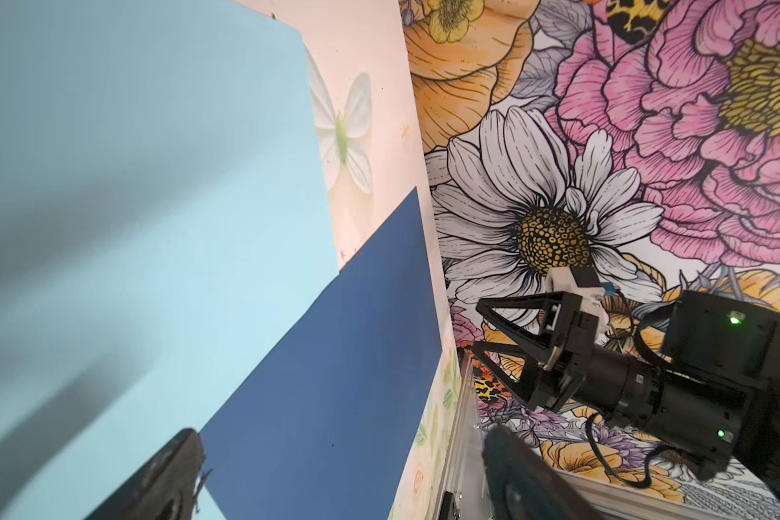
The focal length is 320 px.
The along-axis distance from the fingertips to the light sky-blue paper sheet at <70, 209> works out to 27 mm.
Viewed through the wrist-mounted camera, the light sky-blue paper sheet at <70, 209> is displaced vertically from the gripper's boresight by 59 mm up.
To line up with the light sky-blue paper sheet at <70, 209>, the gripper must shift left.
